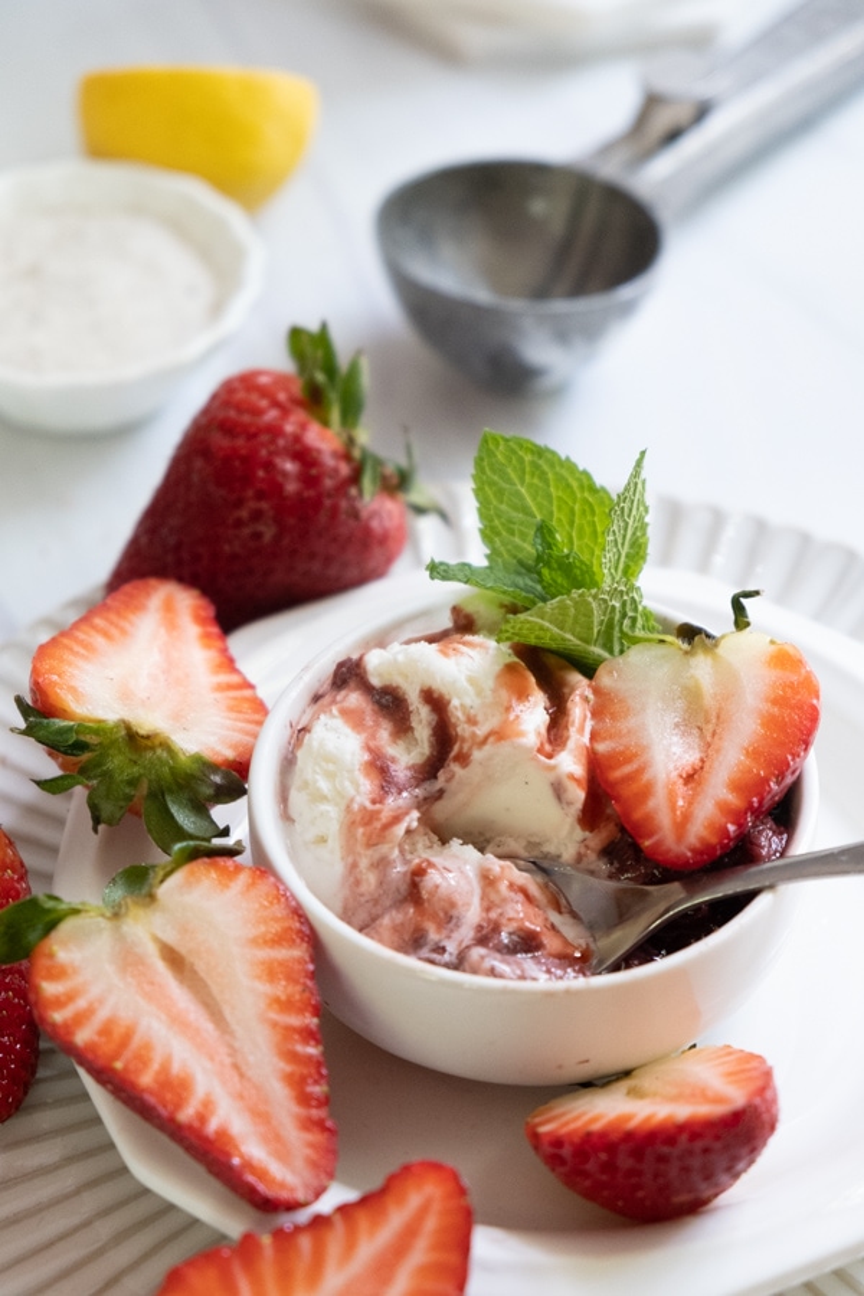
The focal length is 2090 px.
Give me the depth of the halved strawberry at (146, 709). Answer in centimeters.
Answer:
approximately 34.1 cm
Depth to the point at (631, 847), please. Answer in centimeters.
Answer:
approximately 31.8 cm
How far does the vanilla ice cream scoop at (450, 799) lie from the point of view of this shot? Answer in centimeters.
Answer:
approximately 31.7 cm
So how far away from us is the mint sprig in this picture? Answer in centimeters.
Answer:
approximately 33.7 cm
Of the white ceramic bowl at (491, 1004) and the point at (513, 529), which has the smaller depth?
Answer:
the white ceramic bowl at (491, 1004)
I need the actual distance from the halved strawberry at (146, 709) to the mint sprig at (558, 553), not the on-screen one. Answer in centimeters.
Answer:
approximately 7.2 cm
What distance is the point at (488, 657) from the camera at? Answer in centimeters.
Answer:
approximately 32.4 cm
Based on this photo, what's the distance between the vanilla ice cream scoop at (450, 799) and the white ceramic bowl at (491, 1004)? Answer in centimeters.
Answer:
approximately 3.6 cm
